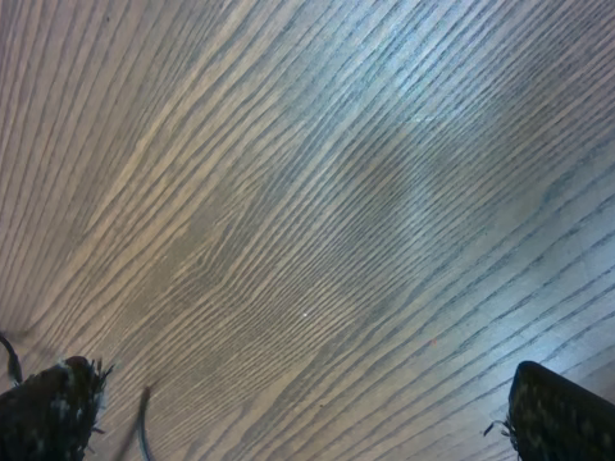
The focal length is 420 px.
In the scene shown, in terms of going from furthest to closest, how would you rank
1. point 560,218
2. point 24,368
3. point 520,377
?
point 24,368 → point 560,218 → point 520,377

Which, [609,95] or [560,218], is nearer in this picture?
[609,95]

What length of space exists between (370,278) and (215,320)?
0.11 metres

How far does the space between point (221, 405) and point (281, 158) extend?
0.19 meters

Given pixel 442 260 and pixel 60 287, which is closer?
pixel 442 260

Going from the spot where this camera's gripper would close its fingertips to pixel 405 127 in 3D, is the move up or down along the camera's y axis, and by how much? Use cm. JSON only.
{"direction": "up", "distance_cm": 8.2}

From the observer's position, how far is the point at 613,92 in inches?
6.27

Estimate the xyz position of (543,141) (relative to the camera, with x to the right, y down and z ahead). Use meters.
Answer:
(0.100, -0.037, 0.173)

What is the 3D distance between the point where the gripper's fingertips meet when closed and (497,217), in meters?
0.14

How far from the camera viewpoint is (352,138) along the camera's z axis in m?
0.20

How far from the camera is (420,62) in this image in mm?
180

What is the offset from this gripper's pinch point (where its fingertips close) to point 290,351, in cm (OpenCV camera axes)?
(-1.1, 4.1, 16.4)

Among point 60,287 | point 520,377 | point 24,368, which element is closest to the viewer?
point 520,377

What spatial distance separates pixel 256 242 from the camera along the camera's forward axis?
24.1 cm

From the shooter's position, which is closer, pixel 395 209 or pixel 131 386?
pixel 395 209

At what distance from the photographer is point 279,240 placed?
0.23 metres

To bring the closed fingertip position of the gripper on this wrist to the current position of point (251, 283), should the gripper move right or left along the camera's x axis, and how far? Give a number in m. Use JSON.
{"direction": "left", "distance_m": 0.034}

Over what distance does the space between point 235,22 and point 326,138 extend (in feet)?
0.24

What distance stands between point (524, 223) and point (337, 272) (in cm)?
9.6

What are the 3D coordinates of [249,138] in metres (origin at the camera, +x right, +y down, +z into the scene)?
(-0.031, -0.048, 0.220)

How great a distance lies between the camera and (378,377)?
243mm

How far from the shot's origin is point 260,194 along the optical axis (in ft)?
0.75

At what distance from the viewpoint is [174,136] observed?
236mm

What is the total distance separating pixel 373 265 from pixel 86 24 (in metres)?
0.21

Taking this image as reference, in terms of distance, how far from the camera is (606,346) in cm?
19.2

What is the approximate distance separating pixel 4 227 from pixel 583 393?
14.72 inches

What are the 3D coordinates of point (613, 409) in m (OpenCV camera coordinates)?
(0.053, 0.031, 0.071)
